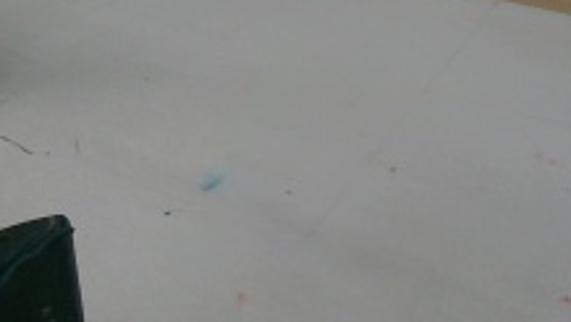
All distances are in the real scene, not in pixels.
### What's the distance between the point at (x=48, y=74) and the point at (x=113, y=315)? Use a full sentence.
The distance from the point at (x=48, y=74) to the point at (x=113, y=315) is 16.4 centimeters.

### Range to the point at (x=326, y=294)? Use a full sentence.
The range from the camera to the point at (x=326, y=294) is 17.4 centimeters.

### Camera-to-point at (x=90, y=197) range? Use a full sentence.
Looking through the camera, the point at (x=90, y=197) is about 21.0 centimeters away.

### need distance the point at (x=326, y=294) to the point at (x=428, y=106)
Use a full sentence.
The distance from the point at (x=326, y=294) to the point at (x=428, y=106) is 13.2 centimeters.

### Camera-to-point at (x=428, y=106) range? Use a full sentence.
From the viewpoint of this photo, the point at (x=428, y=106) is 27.3 centimeters away.

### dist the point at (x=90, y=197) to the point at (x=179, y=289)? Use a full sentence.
The distance of the point at (x=90, y=197) from the point at (x=179, y=289) is about 5.9 centimeters.

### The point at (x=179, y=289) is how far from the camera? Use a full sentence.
The estimated depth of the point at (x=179, y=289) from the camera is 17.4 centimeters.

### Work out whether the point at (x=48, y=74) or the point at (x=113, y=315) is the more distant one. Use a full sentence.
Comparing the point at (x=113, y=315) and the point at (x=48, y=74), the more distant object is the point at (x=48, y=74).

